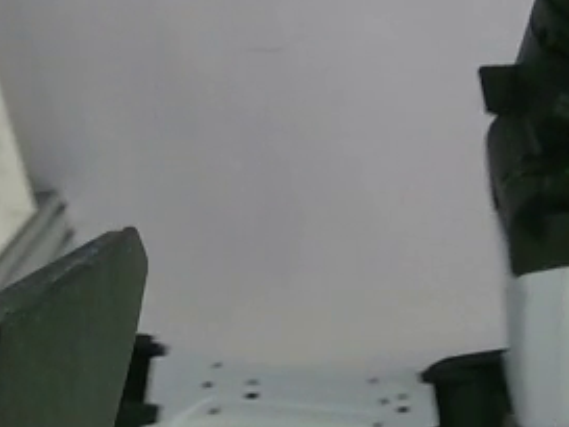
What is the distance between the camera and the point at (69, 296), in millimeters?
120 millimeters.
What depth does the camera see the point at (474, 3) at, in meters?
0.741 meters.
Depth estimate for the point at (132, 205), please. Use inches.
33.4 inches.
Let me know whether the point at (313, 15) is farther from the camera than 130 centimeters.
No.
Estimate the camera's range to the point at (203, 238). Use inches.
33.9 inches.
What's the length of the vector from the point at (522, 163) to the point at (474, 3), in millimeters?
405 millimeters.
